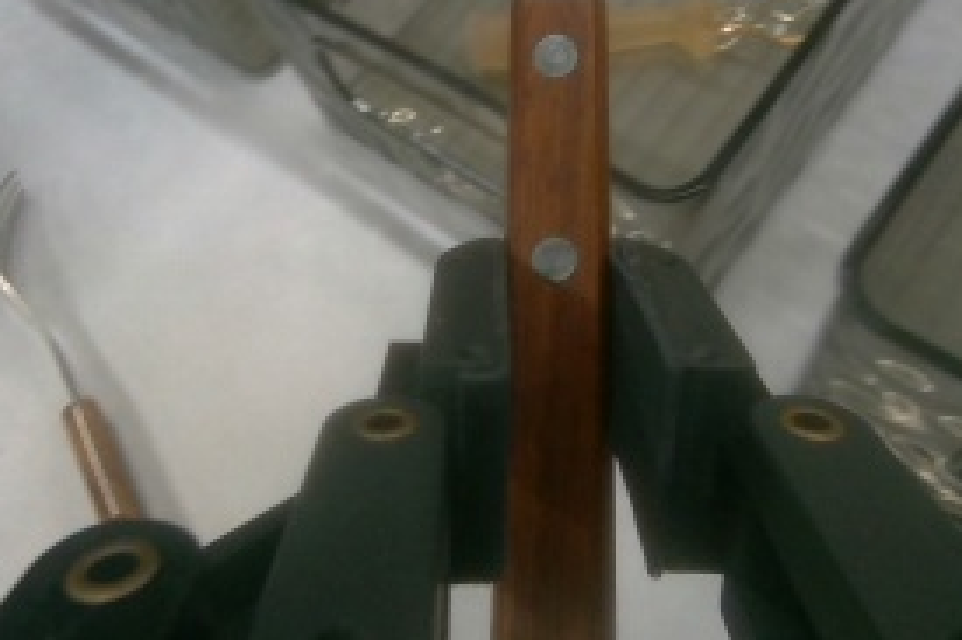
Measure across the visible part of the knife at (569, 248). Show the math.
Real size ≈ 1.1 cm
Edges: (508, 248), (606, 248)
Size in the image = 606 − 508 = 98 px
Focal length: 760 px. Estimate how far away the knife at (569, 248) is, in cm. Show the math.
Distance from the camera = focal length × real size ÷ size in the image = 760 × 1.1 ÷ 98 = 8.5 cm
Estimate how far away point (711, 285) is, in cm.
20.8
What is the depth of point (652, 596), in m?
0.184
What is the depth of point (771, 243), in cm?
21.7
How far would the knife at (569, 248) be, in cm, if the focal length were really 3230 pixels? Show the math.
Distance from the camera = focal length × real size ÷ size in the image = 3230 × 1.1 ÷ 98 = 36.3 cm
